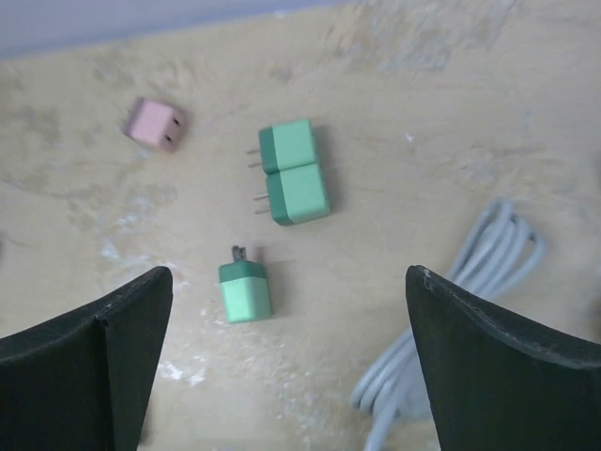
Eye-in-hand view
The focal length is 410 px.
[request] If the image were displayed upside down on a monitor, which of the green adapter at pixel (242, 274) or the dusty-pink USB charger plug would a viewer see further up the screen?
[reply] The green adapter.
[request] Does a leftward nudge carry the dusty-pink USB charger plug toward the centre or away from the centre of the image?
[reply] Away from the centre.
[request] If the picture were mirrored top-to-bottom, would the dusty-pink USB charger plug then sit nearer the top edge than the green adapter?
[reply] No.
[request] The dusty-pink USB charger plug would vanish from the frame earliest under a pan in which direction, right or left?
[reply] Right.
